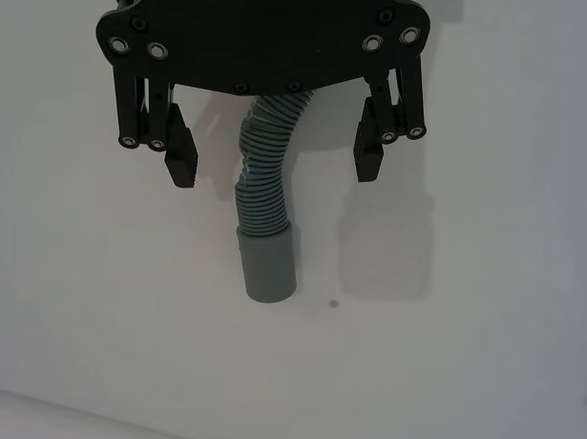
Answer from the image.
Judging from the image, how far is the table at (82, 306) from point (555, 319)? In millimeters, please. ~267 mm
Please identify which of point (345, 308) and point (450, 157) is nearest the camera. Point (450, 157)
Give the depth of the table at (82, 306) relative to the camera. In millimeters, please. ~219 mm
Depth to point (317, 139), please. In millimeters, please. ~171 mm
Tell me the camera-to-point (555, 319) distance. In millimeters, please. ~202 mm
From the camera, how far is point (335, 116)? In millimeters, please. ~165 mm
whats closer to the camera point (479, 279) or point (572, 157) Point (572, 157)
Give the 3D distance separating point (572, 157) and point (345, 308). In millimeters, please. ~127 mm
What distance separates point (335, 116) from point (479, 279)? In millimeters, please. ~112 mm
